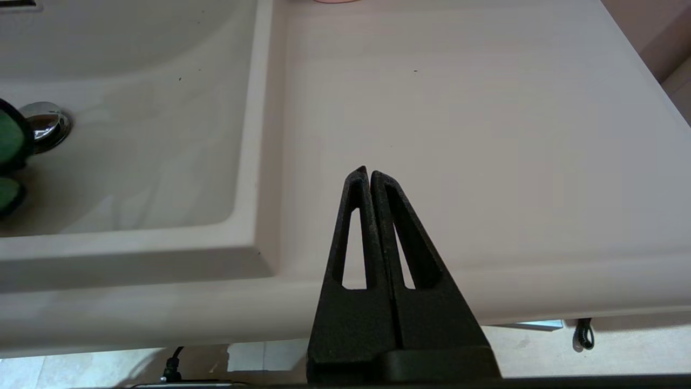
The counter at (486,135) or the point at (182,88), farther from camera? The point at (182,88) is the farther one.
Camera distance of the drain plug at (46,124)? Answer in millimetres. The camera is 384 millimetres from the drain plug at (46,124).
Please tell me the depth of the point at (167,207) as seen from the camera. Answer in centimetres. Close to 31.5 centimetres.
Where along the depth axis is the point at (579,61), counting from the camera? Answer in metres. That's 0.344 metres.
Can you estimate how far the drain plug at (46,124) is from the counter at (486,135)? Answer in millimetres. approx 467 millimetres
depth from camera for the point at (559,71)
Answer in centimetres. Close to 33.9 centimetres.
